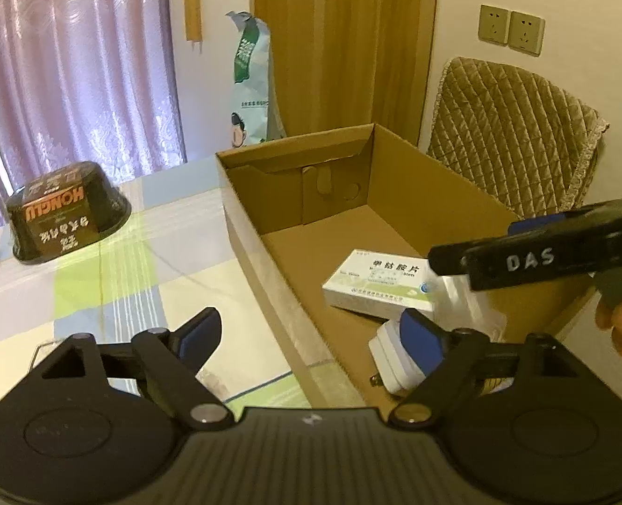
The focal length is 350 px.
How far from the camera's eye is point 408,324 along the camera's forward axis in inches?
5.11

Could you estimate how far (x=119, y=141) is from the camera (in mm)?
1209

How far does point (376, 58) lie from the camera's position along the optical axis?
69.5 cm

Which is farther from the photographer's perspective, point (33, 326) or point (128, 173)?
point (128, 173)

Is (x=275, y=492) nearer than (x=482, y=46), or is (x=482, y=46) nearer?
(x=275, y=492)

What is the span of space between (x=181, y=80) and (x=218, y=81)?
1.519 ft

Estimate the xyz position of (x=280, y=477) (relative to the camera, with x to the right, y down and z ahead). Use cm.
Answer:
(-0.5, 3.6, 4.7)

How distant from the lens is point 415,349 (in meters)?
0.123

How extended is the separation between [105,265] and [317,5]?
584mm

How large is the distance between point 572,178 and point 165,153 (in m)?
1.418

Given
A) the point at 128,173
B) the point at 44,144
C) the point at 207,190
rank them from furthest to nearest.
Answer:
1. the point at 128,173
2. the point at 44,144
3. the point at 207,190

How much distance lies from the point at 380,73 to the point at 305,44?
22.2 centimetres

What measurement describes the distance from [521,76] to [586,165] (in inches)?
8.99

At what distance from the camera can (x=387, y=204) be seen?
0.457 m

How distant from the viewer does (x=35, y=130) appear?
97.7cm

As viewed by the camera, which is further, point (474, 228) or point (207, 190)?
point (207, 190)

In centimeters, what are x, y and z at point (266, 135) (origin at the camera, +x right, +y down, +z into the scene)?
(-6.1, -15.7, 45.1)

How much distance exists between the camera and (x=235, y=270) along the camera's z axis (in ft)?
1.324

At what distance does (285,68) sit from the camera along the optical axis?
0.602 m

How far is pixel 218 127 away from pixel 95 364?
91.3 cm

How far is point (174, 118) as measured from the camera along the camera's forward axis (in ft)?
4.164

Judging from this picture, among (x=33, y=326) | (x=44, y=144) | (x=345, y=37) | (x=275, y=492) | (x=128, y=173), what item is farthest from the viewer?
(x=128, y=173)

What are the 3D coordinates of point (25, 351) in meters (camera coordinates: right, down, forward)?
(-0.322, 0.119, 0.286)
